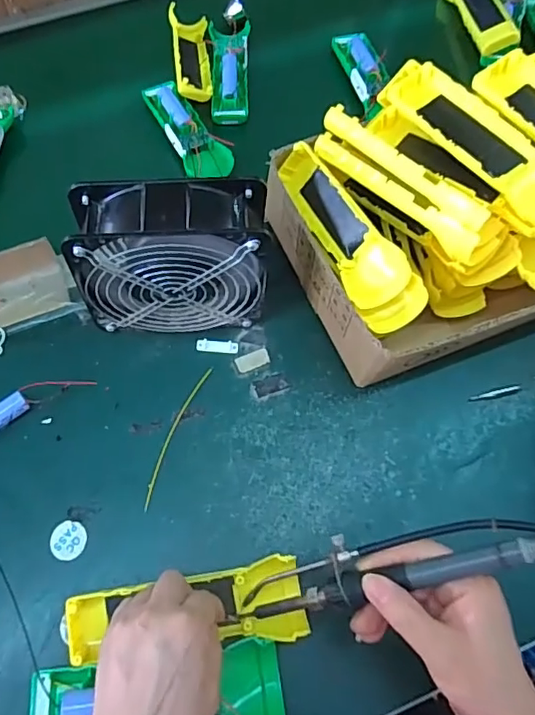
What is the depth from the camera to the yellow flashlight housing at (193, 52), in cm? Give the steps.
Opposite edges: (174, 2), (186, 99)
Actual span across the view ≈ 12.2 cm
Span in pixels = √((186 - 174)² + (99 - 2)²) = 98 px
Focal length ≈ 540 px
Depth = focal length × actual span / span in pixels = 540 × 12.2 / 98 = 67.2 cm
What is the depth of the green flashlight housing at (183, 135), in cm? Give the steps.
Opposite edges: (164, 83), (217, 178)
Actual span across the view ≈ 12.2 cm
Span in pixels = √((217 - 164)² + (178 - 83)²) = 109 px
Depth = focal length × actual span / span in pixels = 540 × 12.2 / 109 = 60.4 cm
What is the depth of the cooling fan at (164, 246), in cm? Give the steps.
Opposite edges: (63, 255), (262, 255)
Actual span across the view ≈ 16.4 cm
Span in pixels = 262 - 63 = 199 px
Depth = focal length × actual span / span in pixels = 540 × 16.4 / 199 = 44.5 cm
